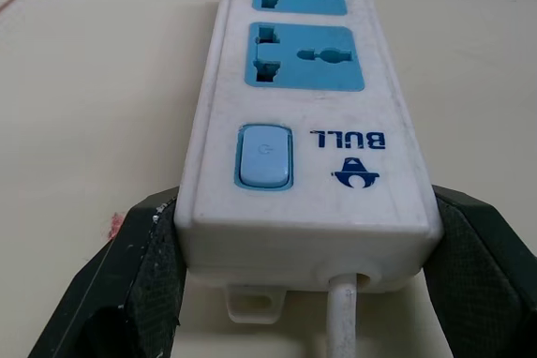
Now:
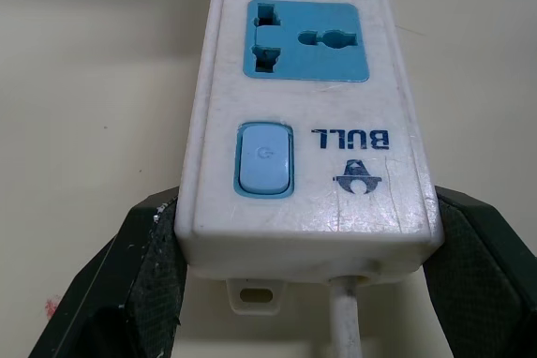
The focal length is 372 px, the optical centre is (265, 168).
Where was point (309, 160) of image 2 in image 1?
moved
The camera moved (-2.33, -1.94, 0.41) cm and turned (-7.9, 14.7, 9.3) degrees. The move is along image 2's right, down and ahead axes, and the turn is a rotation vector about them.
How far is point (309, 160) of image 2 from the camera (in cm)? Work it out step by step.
Match in image 1: it moved, so can't triangulate
Depth ≈ 8.3 cm
